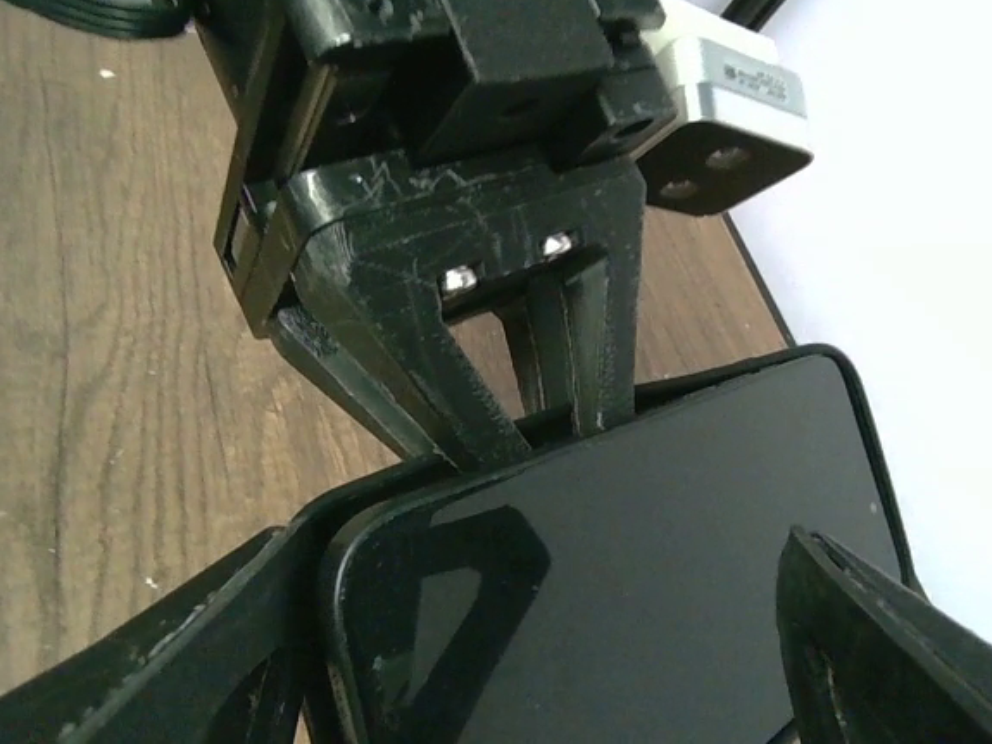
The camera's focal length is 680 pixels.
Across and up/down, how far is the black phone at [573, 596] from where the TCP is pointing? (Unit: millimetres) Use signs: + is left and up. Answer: -2, -17
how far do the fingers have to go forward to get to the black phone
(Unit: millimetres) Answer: 12
